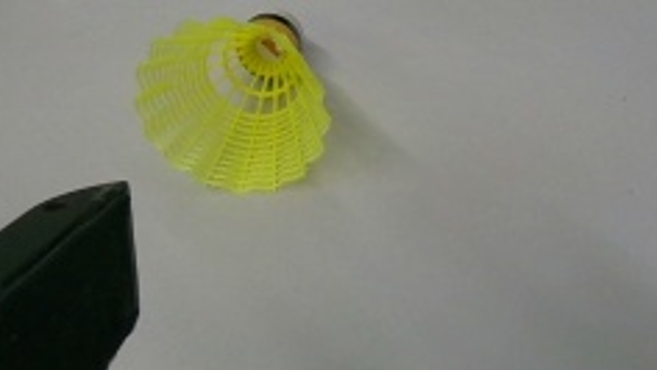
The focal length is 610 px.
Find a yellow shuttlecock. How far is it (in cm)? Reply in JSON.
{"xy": [232, 112], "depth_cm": 23.2}
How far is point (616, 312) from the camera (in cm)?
16.9
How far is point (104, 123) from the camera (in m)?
0.251
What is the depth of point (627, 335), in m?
0.164
